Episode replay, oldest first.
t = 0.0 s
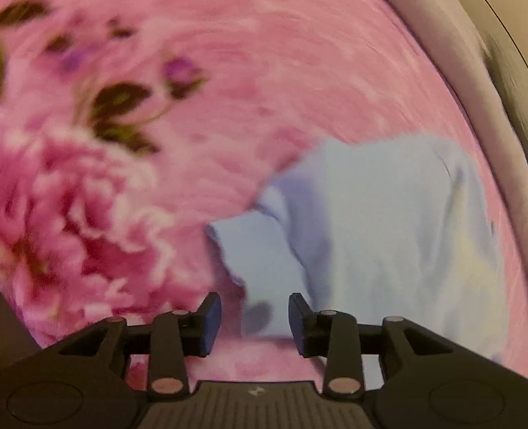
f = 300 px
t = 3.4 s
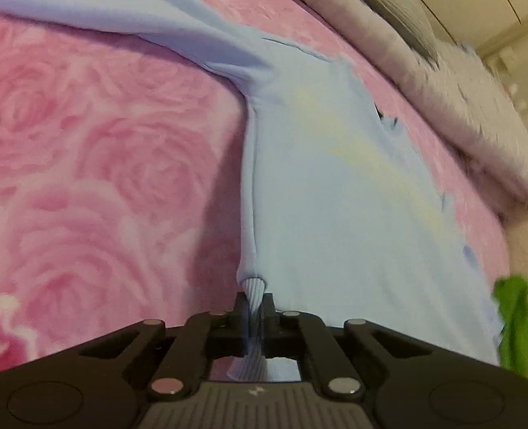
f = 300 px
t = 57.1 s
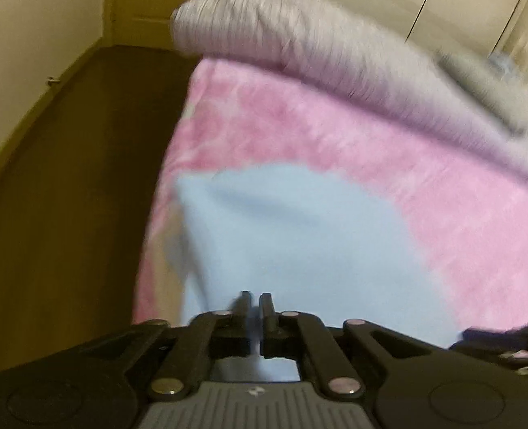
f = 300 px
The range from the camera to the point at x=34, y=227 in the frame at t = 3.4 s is 14.4 cm.
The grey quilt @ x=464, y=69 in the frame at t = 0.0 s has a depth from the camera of 53.4 cm.
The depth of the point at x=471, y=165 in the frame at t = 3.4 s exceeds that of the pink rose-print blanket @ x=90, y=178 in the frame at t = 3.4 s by 64.1 cm.
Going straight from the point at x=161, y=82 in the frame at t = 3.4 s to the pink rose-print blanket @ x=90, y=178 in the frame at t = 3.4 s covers 12.6 cm.
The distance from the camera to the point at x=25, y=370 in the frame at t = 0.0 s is 5.2 cm.
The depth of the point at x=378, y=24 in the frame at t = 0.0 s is 48.1 cm.
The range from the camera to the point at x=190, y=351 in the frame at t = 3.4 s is 7.5 cm.
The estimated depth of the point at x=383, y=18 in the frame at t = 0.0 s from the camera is 50.8 cm.
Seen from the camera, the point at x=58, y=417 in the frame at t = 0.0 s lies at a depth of 4.1 cm.
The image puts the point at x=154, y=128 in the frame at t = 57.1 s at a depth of 134.2 cm.
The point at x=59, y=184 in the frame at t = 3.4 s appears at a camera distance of 16.5 cm.
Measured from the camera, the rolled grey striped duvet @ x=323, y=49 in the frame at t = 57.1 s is 57.0 cm away.
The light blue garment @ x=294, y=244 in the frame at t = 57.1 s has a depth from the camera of 19.5 cm.
